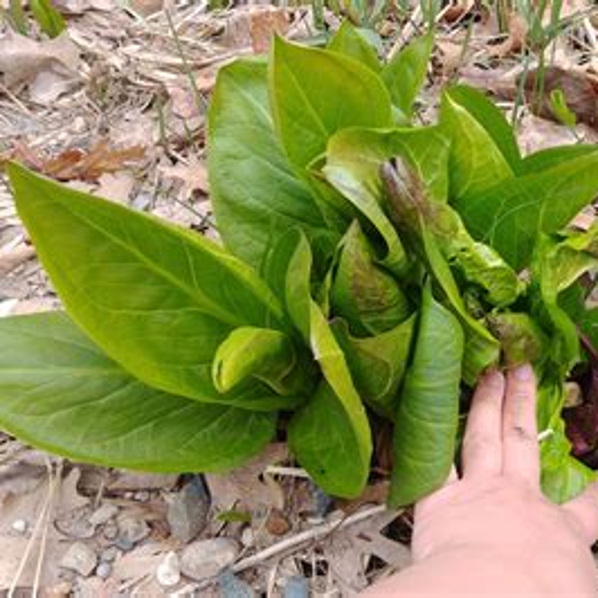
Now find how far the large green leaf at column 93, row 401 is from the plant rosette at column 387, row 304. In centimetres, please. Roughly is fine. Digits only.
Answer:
16
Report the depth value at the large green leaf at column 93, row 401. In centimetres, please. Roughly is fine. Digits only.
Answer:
84
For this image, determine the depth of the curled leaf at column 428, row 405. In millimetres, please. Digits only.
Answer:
792
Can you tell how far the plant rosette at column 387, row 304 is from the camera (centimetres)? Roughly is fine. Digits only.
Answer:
82
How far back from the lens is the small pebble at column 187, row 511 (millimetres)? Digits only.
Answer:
911
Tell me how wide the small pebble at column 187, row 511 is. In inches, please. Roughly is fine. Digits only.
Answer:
1
